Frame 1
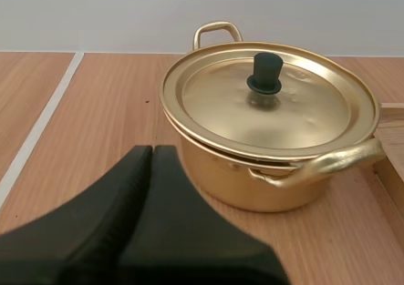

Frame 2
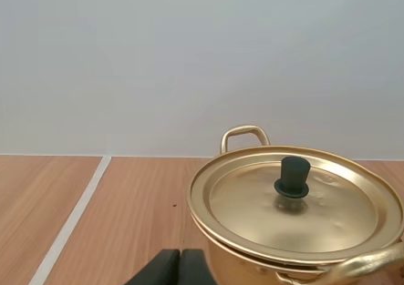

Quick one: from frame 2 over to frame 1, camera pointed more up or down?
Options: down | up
down
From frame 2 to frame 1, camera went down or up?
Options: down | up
down
